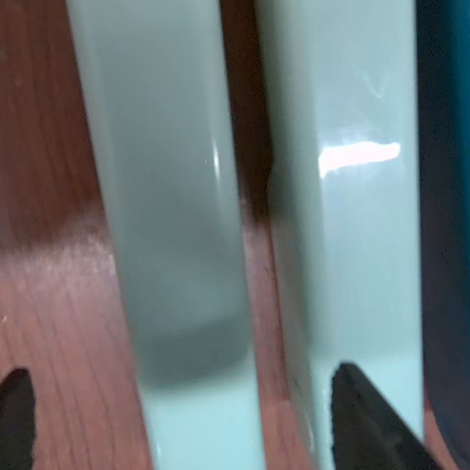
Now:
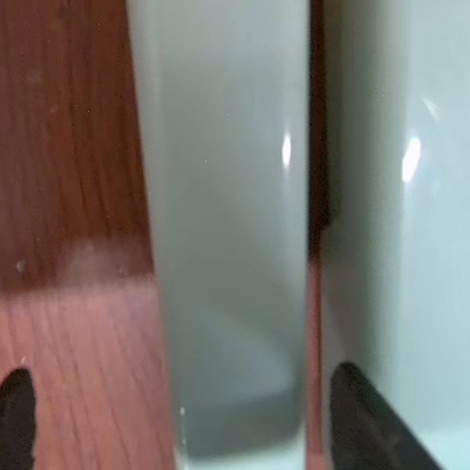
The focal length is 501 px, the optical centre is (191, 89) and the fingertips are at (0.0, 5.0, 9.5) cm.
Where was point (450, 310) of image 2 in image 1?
[371, 238]
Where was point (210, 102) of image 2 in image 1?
[136, 51]
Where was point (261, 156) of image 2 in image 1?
[185, 100]
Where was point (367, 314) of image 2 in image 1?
[300, 251]
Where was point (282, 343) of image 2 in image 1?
[222, 276]
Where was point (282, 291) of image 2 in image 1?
[217, 227]
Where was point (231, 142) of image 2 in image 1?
[158, 89]
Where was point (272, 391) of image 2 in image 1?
[218, 319]
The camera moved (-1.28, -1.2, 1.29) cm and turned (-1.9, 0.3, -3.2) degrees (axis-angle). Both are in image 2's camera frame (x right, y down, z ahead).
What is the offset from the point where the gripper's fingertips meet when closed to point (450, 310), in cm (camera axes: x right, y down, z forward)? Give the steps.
In image 1: (371, 238)
Lens distortion: small
With the camera's turn undone = (371, 238) rotated by (1.9, -0.3, 3.2) degrees = (358, 229)
Parallax in x = 358 - 450 = -92 px
Pixels from centre = 358 - 191 = 167 px
Depth = (focal length × move right - pixels from centre × move ahead) / parallax = (501 × (-1.28) - 167 × 1.29) / (-92) = (-641.28 - 215.43) / (-92) = -856.71 / (-92) = 9.3 cm
Right of the camera ≈ 4.8 cm
Down from the camera ≈ 3.9 cm
From the fingertips = (right, down, depth) - fingertips = (4.8, 3.9, 9.3) - (0.0, 5.0, 9.5) = (4.8, -1.1, -0.2) cm
Would the fingertips close on that exact spot? maybe
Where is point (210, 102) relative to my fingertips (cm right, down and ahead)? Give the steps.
In image 1: (136, 51)
Lens distortion: small
With the camera's turn undone = (136, 51) rotated by (1.9, -0.3, 3.2) degrees = (136, 31)
Parallax in x = 136 - 210 = -74 px
Pixels from centre = 136 - 191 = -55 px
Depth = (focal length × move right - pixels from centre × move ahead) / parallax = (501 × (-1.28) - (-55) × 1.29) / (-74) = (-641.28 - (-70.95)) / (-74) = -570.33 / (-74) = 7.7 cm
Right of the camera = (x - centre x) × depth / focal length = (210 - 191) × 7.7 / 501 = 0.3 cm
Down from the camera = (y - centre y) × depth / focal length = (102 - 89) × 7.7 / 501 = 0.2 cm
From the fingertips = (right, down, depth) - fingertips = (0.3, 0.2, 7.7) - (0.0, 5.0, 9.5) = (0.3, -4.8, -1.8) cm
Would the fingertips close on that exact spot? no
